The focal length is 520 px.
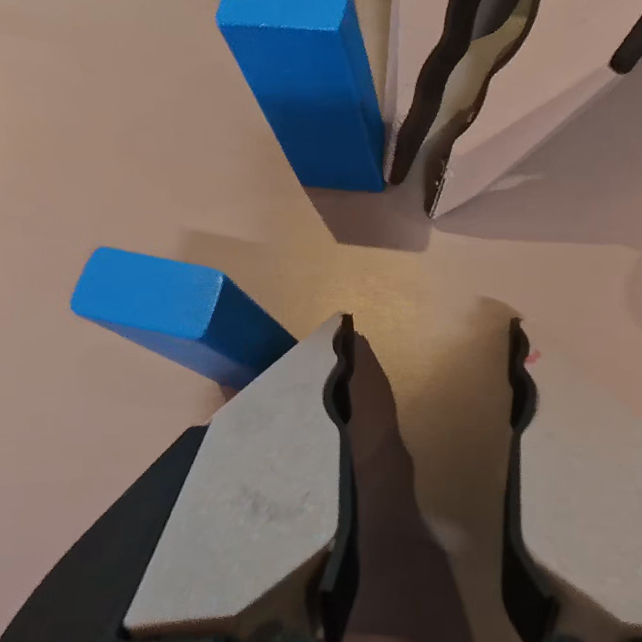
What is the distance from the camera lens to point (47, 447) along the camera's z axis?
0.588ft

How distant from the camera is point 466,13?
13.8cm

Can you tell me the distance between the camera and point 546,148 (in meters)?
0.163

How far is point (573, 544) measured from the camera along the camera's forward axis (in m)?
0.063

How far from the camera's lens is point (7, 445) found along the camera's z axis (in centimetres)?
18.4

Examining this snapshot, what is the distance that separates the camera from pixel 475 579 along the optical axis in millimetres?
127
